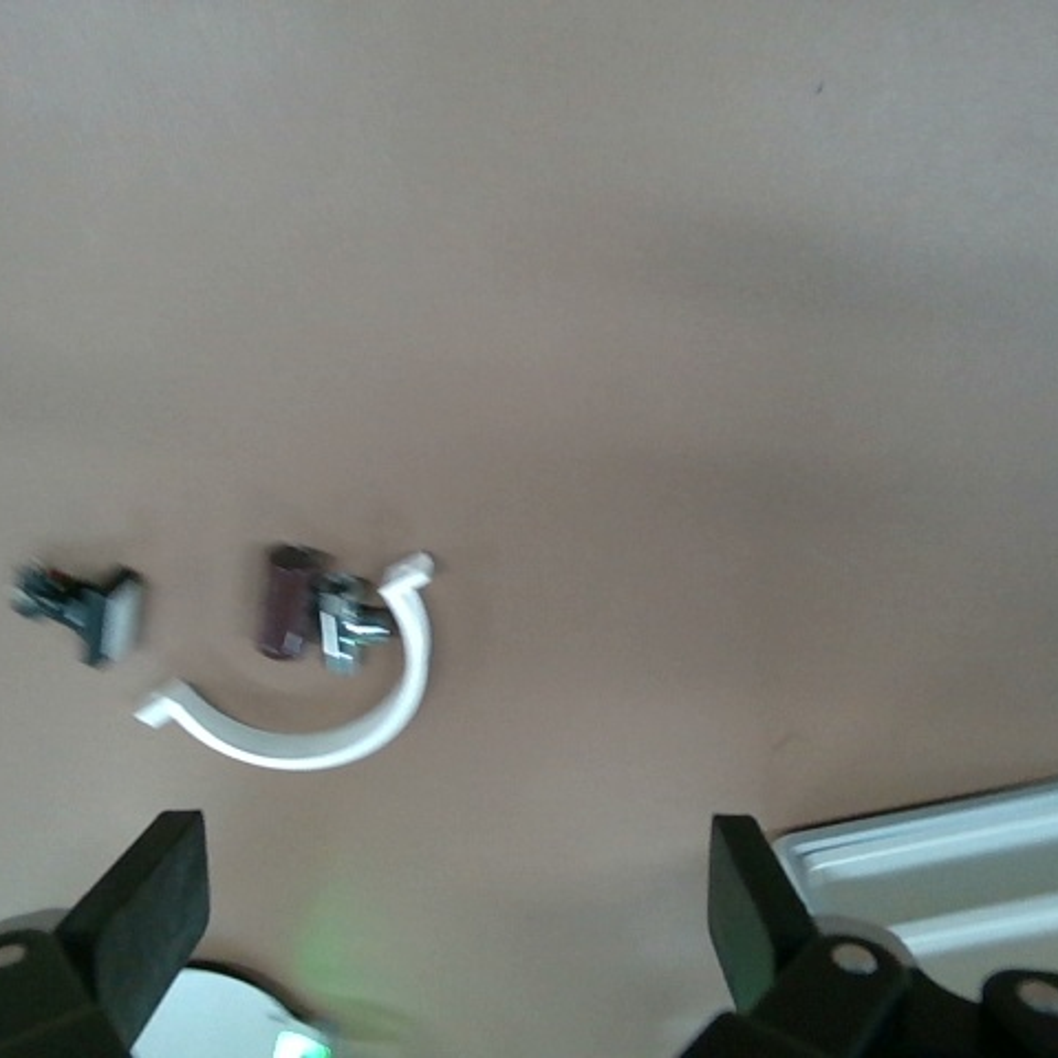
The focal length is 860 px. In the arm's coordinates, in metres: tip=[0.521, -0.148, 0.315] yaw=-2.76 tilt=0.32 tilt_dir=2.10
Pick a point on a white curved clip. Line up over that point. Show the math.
White curved clip: at (316, 750)
Going straight down, the gripper lands at: (460, 420)
Gap right in the image ≈ -0.098 m
Gap up in the image ≈ -0.205 m
Image right, in the arm's axes = (cos(yaw), sin(yaw)) = (cos(-2.76), sin(-2.76)) = (-0.928, -0.372)
Image up, in the arm's axes = (-sin(yaw), cos(yaw)) = (0.372, -0.928)
Move = gap right * image right + gap up * image up = -0.098 * (-0.928, -0.372) + (-0.205) * (0.372, -0.928) = (0.015, 0.227) m
New position = tip + move = (0.521, -0.148) + (0.015, 0.227) = (0.536, 0.079) m
Distance to move = sqrt(0.015^2 + 0.227^2) = 0.227 m
Lined up already (within 0.02 m)? 0.227 >= 0.02, so no
